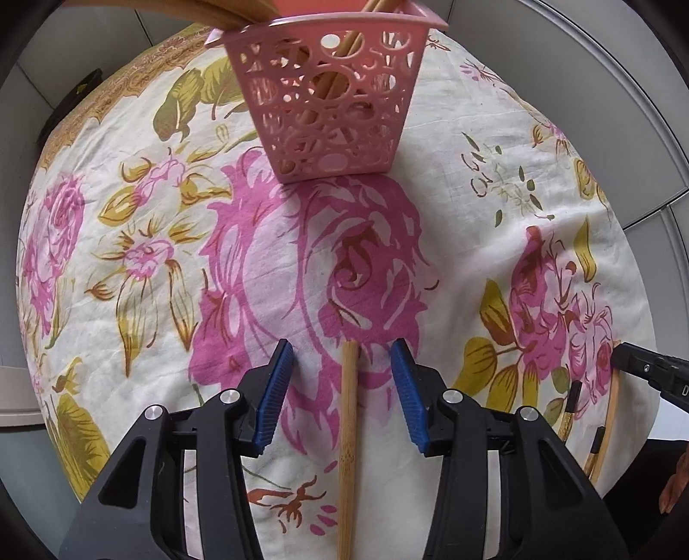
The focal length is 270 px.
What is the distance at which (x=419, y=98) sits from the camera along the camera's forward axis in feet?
0.542

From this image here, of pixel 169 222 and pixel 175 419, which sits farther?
pixel 169 222

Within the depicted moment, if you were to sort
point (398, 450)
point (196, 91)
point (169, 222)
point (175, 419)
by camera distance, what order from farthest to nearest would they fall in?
point (196, 91), point (169, 222), point (398, 450), point (175, 419)

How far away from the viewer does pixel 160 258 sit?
0.134 meters

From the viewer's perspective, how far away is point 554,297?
0.130 m

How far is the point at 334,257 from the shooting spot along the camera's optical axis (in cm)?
13.5

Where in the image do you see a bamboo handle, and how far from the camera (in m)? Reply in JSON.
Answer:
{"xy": [348, 439], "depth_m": 0.113}

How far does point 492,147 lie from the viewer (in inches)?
6.12

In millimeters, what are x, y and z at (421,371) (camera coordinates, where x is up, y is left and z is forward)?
(-34, -29, 94)

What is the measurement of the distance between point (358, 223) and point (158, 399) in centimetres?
15.4

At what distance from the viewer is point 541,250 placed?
0.135 metres

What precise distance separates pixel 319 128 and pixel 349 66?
0.035 m

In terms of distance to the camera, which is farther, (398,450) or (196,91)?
(196,91)

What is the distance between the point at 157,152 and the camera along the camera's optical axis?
0.497 ft

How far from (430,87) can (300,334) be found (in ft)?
0.701

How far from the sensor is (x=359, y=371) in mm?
123

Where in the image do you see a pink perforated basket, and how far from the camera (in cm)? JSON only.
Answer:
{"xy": [332, 94], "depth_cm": 8.6}

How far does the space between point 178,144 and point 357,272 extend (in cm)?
16.7

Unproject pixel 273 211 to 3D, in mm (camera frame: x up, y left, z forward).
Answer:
(39, 40, 142)
